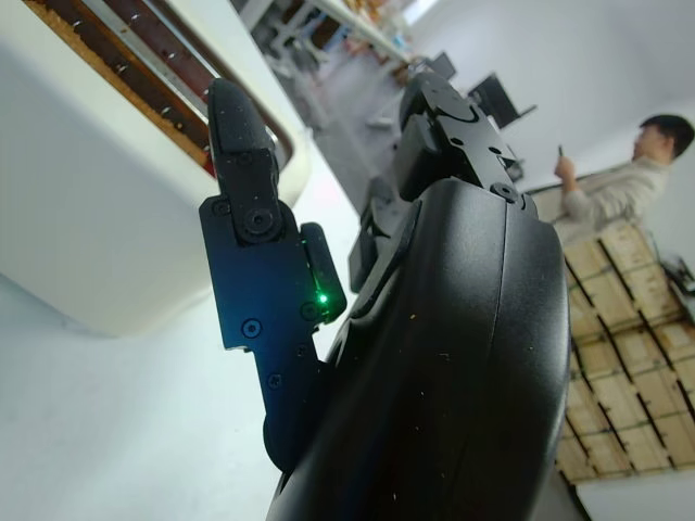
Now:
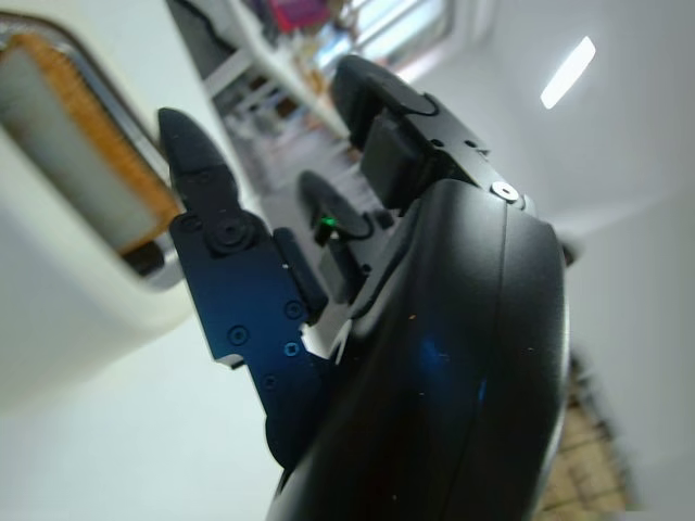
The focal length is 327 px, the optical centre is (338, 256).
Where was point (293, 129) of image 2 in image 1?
[334, 58]
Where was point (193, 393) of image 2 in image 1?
hidden
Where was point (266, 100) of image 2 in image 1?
[301, 30]
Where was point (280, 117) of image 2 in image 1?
[318, 48]
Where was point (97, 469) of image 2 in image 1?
[211, 384]
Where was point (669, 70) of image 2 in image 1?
out of view
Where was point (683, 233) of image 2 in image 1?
out of view
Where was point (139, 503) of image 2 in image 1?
[250, 411]
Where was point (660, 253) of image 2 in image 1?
out of view
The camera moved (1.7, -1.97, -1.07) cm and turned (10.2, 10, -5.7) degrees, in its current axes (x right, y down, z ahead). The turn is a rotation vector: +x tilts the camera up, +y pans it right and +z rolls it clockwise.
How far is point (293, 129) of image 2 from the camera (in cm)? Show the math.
Same point in image 1: (334, 58)
Lens distortion: small
With the camera's turn undone = (334, 58) rotated by (-10.2, -10, 5.7) degrees = (295, 127)
Shift in x = 295 - 293 = 2 px, too small to triangulate
Depth: about 321.9 cm
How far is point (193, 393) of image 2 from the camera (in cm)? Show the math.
Same point in image 1: hidden, so can't triangulate
Depth: about 35.0 cm
